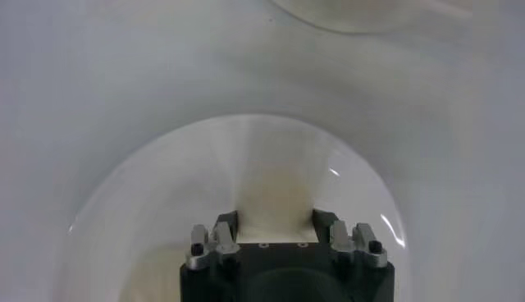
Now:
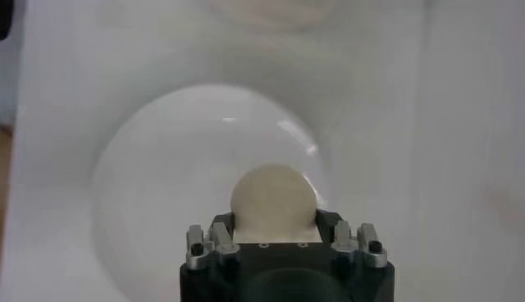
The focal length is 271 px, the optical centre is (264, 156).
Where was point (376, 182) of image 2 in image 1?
[478, 256]
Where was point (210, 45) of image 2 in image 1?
[254, 48]
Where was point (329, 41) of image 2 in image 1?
[427, 47]
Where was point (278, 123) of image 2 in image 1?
[347, 168]
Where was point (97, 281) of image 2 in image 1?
out of view
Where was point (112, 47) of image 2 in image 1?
[113, 46]
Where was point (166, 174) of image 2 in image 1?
[176, 237]
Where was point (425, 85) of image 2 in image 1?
out of view
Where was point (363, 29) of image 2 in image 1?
[479, 29]
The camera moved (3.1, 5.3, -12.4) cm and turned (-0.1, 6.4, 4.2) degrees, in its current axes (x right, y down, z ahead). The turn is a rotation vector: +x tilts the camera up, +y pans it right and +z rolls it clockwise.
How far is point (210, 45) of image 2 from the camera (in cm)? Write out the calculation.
Same point in image 1: (254, 48)
Lens distortion: small
Without the rotation = (254, 48) rotated by (0.1, -6.4, -4.2) degrees = (215, 48)
Parallax in x = 215 - 210 = 5 px, too small to triangulate
Depth by eye ~ 37.2 cm
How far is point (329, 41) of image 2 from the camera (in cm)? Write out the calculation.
Same point in image 1: (427, 47)
Lens distortion: small
Without the rotation = (427, 47) rotated by (0.1, -6.4, -4.2) degrees = (381, 43)
Parallax in x = 381 - 329 = 52 px
Pixels from centre = 381 - 264 = 117 px
Depth = (focal length * move right - pixels from centre * move ahead) / parallax = (271 * 3.1 - 117 * (-12.4)) / 52 = (840.1 - (-1450.8)) / 52 = 2290.9 / 52 = 44.1 cm
